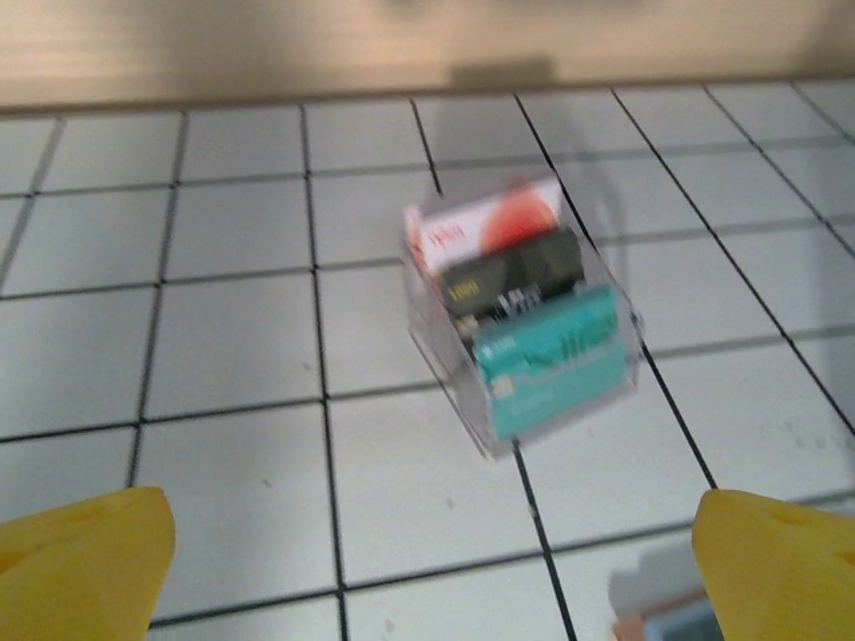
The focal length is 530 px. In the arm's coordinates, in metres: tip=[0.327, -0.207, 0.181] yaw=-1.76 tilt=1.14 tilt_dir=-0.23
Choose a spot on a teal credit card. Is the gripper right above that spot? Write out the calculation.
Teal credit card: at (551, 361)
Going straight down, the gripper lands: below the picture
Offset right in the picture: about 0.076 m
Offset up in the picture: about 0.129 m
Picture right, in the arm's axes = (cos(yaw), sin(yaw)) = (cos(-1.76), sin(-1.76)) = (-0.188, -0.982)
Picture up, in the arm's axes = (-sin(yaw), cos(yaw)) = (0.982, -0.188)
Move = offset right * picture right + offset up * picture up = 0.076 * (-0.188, -0.982) + 0.129 * (0.982, -0.188) = (0.112, -0.099) m
Goal = tip + move = (0.327, -0.207) + (0.112, -0.099) = (0.439, -0.306) m
Length of the move = sqrt(0.112^2 + (-0.099)^2) = 0.149 m
Lined up (within 0.02 m)? 0.149 >= 0.02, so no
